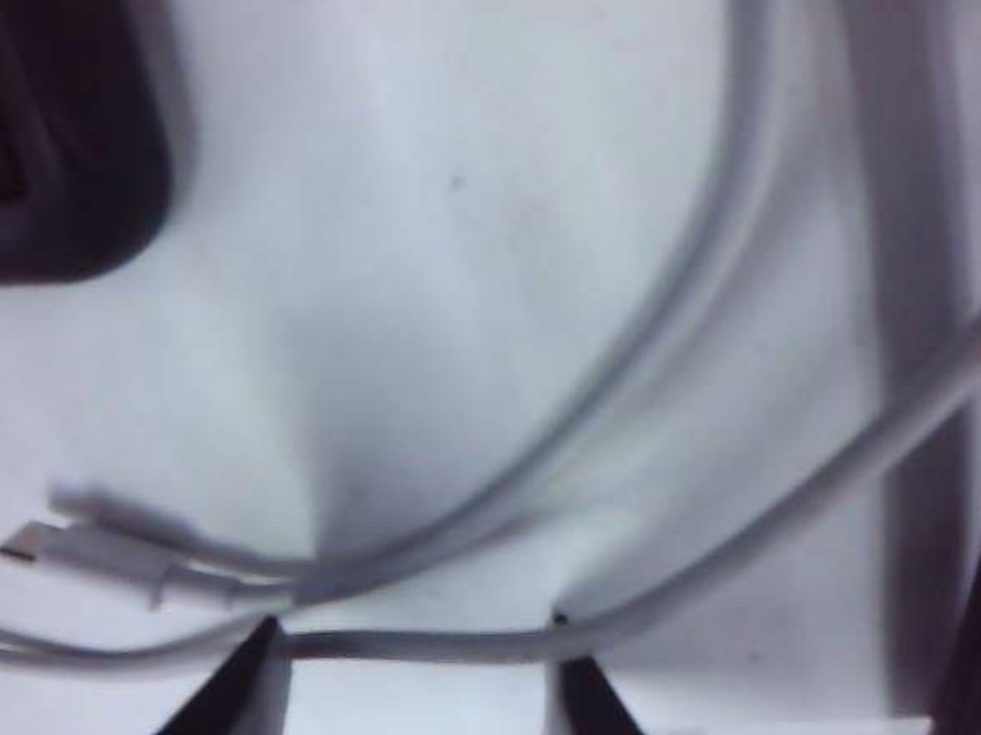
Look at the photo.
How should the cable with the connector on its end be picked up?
Grip it gently by the connector's body rather than pulling on the thin cord.
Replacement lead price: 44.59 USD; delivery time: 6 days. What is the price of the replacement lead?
44.59 USD
How far must the fingertips go to be at the small white plug at <86, 548>? A rough figure will do. Use a full sentence.
The distance from the fingertips to the small white plug at <86, 548> is 5cm.
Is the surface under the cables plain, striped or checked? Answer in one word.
Plain
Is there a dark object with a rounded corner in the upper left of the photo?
Yes, there is.
